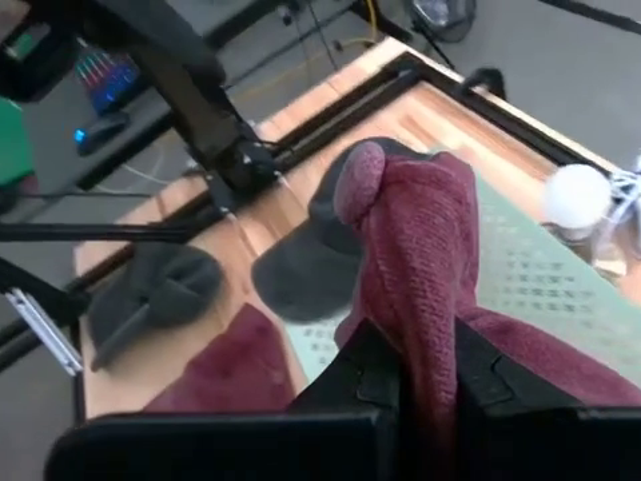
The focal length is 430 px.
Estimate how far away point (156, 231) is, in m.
0.705
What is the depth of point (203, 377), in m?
0.515
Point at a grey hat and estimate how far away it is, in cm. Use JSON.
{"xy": [156, 295], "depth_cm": 58.1}
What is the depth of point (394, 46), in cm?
85.2
